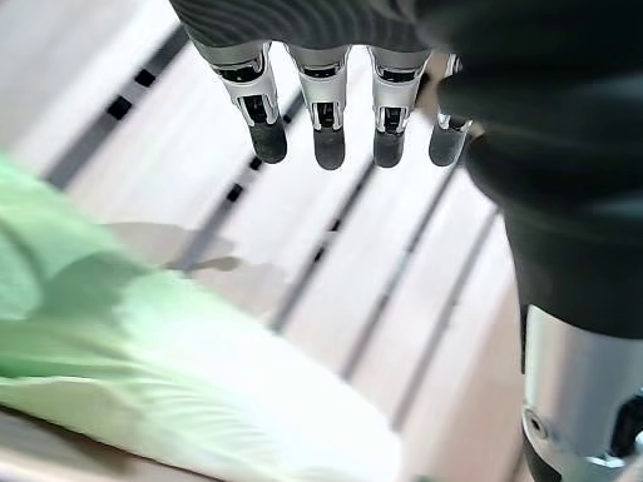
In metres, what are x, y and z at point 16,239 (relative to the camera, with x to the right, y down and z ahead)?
(-0.119, 0.000, 0.169)

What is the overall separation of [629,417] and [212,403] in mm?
179

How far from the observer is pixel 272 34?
85 millimetres

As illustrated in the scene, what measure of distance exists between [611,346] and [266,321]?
0.256 metres

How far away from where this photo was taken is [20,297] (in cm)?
16.5

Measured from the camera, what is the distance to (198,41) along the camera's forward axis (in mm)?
94

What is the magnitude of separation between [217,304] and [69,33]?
0.165m

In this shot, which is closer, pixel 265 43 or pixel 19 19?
pixel 265 43

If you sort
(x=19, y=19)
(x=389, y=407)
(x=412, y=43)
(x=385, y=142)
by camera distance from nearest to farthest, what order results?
(x=412, y=43) < (x=385, y=142) < (x=19, y=19) < (x=389, y=407)

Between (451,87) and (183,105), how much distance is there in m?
0.233

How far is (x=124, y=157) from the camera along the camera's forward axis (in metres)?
0.245

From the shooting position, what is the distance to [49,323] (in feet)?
0.547

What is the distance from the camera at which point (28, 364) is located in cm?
16.4

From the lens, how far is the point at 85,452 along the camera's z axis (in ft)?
0.589

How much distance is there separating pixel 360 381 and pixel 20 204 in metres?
0.268

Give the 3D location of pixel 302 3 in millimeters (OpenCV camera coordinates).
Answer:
(-3, -43, 72)

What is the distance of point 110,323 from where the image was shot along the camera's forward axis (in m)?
0.178

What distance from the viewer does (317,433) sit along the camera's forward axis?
0.741ft

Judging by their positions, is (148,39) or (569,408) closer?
(569,408)

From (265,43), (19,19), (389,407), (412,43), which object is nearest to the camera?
(412,43)

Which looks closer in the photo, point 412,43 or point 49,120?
point 412,43

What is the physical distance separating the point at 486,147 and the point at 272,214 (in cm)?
23.9

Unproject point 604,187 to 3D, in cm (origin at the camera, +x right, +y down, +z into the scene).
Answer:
(3.8, -0.7, 4.9)
